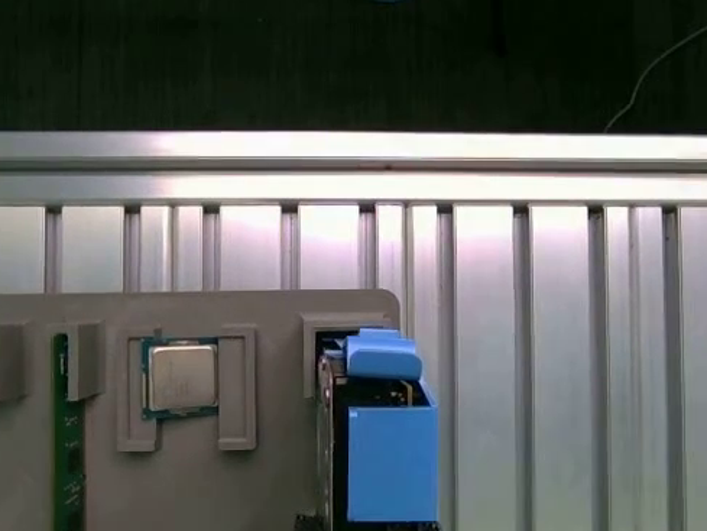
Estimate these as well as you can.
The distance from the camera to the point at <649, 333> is 29.8 centimeters.
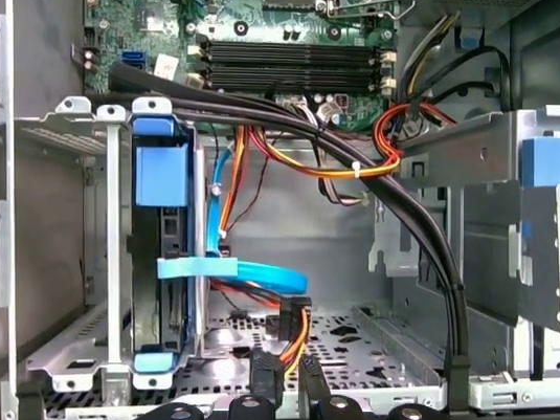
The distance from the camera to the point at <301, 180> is 35.1 centimeters.
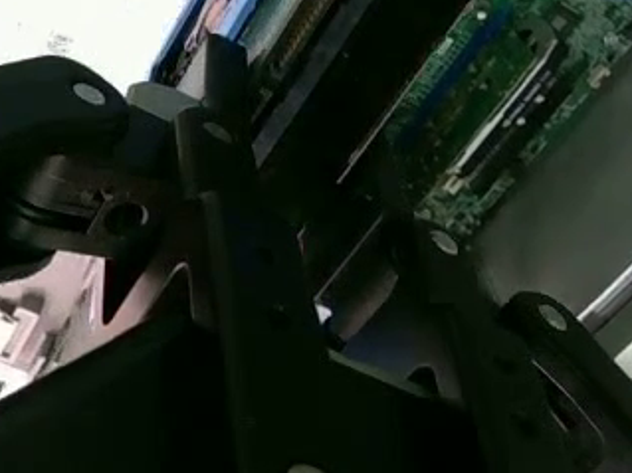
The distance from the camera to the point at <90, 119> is 10.2 centimeters.
